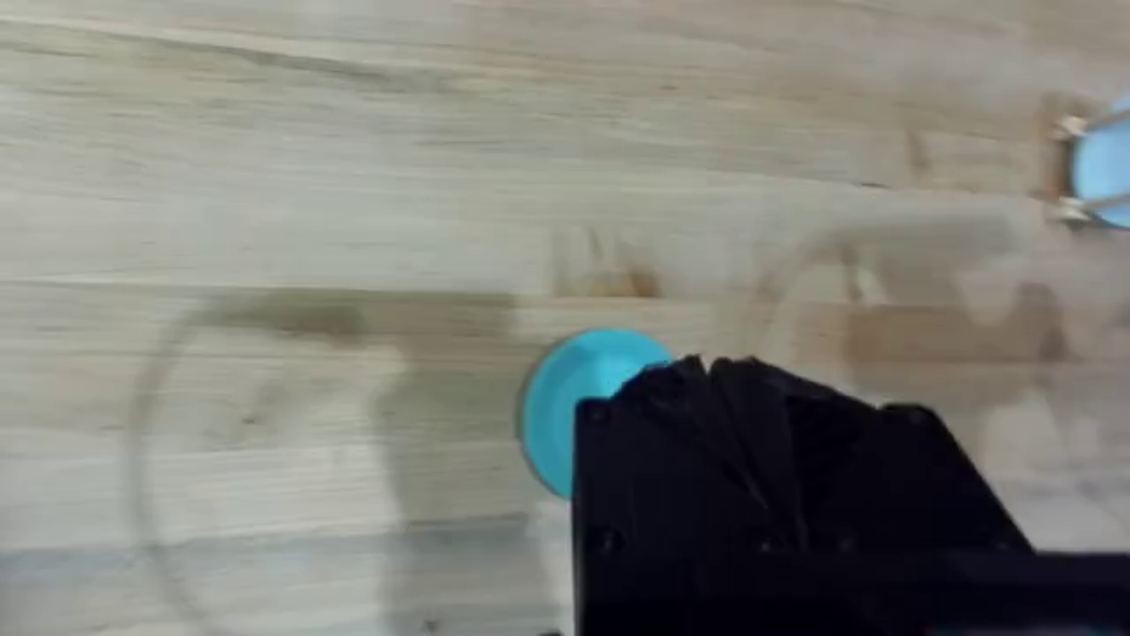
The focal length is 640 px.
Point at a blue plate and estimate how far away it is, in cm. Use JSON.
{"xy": [602, 355], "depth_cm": 41.8}
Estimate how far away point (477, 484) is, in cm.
39.6
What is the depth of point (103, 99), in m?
0.351
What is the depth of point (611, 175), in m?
0.429
